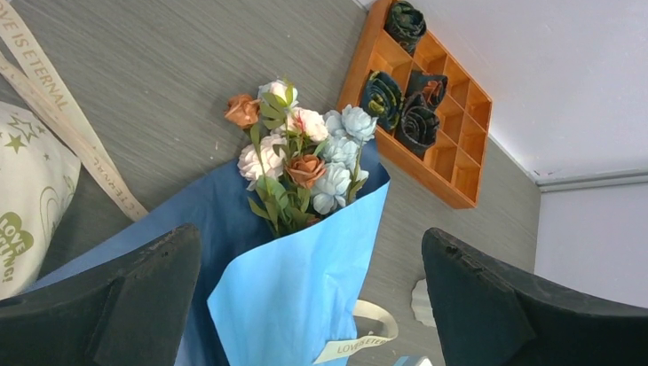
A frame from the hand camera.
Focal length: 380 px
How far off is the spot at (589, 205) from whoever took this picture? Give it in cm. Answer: 96.4 cm
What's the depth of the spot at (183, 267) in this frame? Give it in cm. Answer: 12.6 cm
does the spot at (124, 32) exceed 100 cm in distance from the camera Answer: no
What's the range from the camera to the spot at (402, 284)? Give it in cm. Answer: 65.7 cm
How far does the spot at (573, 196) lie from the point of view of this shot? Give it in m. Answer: 1.003 m
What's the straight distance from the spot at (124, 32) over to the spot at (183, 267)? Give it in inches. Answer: 15.8 in
